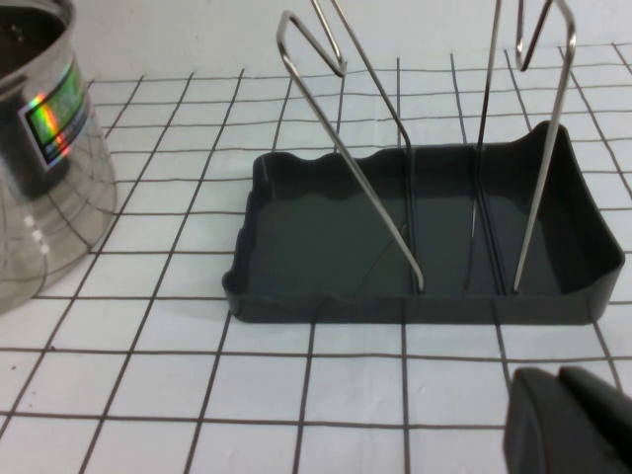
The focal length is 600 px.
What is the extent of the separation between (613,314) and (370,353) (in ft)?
0.43

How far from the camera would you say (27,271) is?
34.6 cm

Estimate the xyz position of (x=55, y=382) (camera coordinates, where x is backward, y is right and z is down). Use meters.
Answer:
(-0.315, -0.135, 0.069)

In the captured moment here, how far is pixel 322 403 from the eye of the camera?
0.29 metres

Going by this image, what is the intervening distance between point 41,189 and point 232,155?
16.3 centimetres

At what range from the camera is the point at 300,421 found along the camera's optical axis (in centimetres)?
28.7

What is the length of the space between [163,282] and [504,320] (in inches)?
7.80

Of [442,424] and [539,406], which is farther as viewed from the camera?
[442,424]

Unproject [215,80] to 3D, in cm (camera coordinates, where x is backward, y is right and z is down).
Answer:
(-56.1, -9.2, -15.8)

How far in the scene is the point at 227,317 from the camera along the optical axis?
1.113 ft

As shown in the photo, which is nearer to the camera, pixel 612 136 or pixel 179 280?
pixel 179 280

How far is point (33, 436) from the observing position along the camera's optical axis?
0.29m

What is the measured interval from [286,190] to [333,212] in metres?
0.04

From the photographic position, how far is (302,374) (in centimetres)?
30.7

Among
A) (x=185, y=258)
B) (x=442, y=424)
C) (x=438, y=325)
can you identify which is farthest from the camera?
(x=185, y=258)

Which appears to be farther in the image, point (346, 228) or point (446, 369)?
point (346, 228)

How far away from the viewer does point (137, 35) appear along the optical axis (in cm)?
55.9

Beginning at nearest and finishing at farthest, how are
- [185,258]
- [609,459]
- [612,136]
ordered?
[609,459], [185,258], [612,136]

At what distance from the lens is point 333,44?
555 millimetres

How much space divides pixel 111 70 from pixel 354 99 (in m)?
0.24

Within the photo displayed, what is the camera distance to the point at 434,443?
10.79 inches

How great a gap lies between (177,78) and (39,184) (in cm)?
27.2

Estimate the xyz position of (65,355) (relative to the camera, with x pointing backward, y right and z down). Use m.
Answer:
(-0.329, -0.135, 0.057)
